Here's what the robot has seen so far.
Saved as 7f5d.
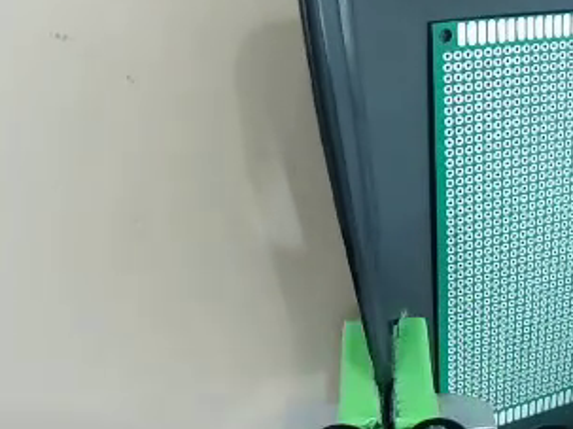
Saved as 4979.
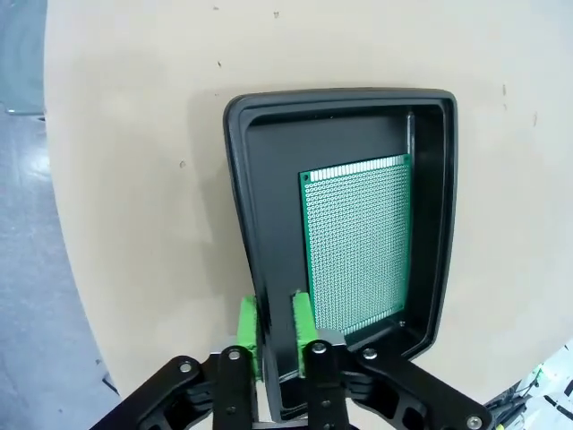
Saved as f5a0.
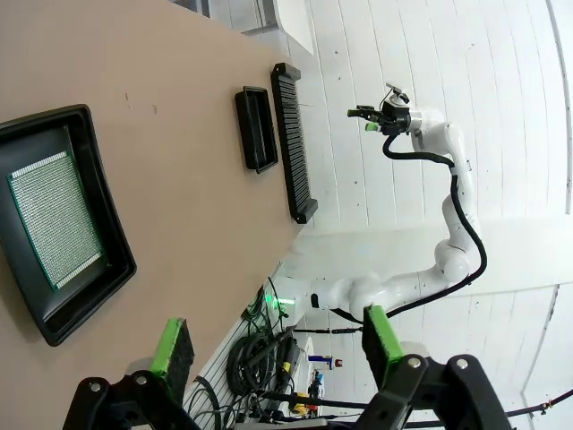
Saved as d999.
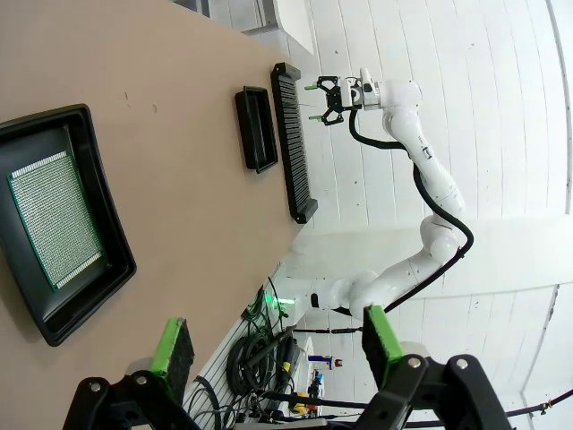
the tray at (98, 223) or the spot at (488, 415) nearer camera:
The spot at (488, 415).
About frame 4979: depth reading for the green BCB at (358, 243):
193 millimetres.
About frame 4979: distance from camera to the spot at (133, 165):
152 millimetres.
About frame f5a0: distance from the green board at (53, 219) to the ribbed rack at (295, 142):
805 millimetres.
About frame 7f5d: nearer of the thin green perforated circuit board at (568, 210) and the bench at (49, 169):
The bench.
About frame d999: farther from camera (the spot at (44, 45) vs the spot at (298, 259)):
The spot at (298, 259).
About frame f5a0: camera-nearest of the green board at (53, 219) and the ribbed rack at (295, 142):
The green board.
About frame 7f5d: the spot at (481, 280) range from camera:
159 millimetres.
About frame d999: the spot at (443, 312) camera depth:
2094 millimetres.
